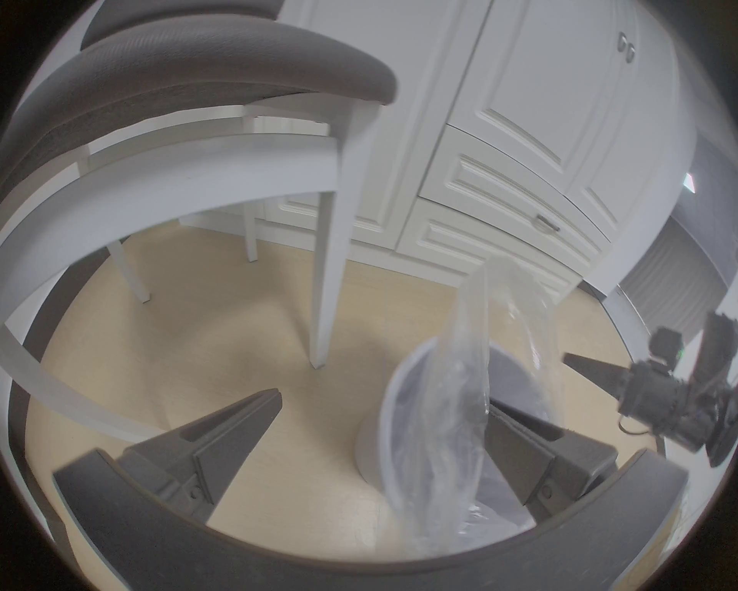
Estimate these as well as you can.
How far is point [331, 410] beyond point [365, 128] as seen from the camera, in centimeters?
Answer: 22.7 centimeters
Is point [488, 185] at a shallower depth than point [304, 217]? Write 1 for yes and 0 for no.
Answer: 1
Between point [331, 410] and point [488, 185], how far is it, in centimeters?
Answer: 61.6 centimeters
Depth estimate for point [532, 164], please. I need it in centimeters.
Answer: 34.7 centimeters
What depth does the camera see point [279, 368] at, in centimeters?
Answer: 36.6 centimeters
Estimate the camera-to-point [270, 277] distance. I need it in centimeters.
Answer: 51.3 centimeters
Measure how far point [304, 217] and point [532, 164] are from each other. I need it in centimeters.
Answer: 62.3 centimeters
